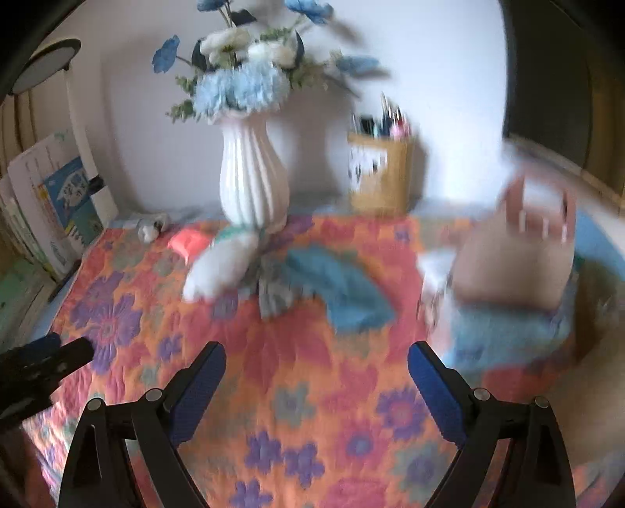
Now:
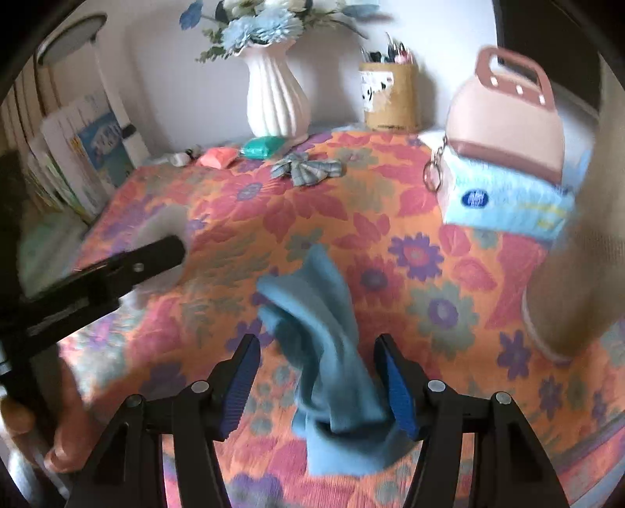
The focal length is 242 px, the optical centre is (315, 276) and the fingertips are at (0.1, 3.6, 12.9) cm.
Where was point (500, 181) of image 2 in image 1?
[500, 333]
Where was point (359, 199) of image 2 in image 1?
[345, 342]
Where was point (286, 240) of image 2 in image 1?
[271, 395]
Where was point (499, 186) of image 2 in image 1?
[496, 334]
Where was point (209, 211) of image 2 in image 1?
[183, 330]
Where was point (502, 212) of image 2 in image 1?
[495, 355]
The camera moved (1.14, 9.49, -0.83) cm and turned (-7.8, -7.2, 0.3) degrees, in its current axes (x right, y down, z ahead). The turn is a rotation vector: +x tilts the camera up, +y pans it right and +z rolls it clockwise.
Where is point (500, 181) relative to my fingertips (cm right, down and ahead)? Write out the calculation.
In image 1: (500, 333)
Lens distortion: too large to triangulate
Depth by eye ≈ 12.6 cm
Right of the camera ≈ 13.4 cm
Down from the camera ≈ -6.9 cm
From the fingertips = (right, down, depth) − fingertips = (13.4, -6.9, 12.6) − (0.1, 3.6, 12.9) = (13.3, -10.5, -0.3) cm
Between the fingers? no
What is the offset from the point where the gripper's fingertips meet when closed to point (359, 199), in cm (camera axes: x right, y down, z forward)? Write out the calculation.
In image 1: (345, 342)
Lens distortion: small
With the camera's turn undone = (345, 342) rotated by (7.8, 7.2, -0.3) degrees = (376, 309)
Disparity in y = 309 − 199 = 110 px
Pixels from centre = 309 − 276 = 33 px
Depth = (focal length × move down − pixels from centre × move ahead) ÷ disparity = (242 × 9.49 − 33 × (-0.83)) ÷ 110 = (2296.58 − (-27.39)) ÷ 110 = 2323.97 ÷ 110 = 21.1 cm
Right of the camera ≈ 4.1 cm
Down from the camera ≈ -7.1 cm
From the fingertips = (right, down, depth) − fingertips = (4.1, -7.1, 21.1) − (0.1, 3.6, 12.9) = (4.0, -10.7, 8.2) cm
Between the fingers? no
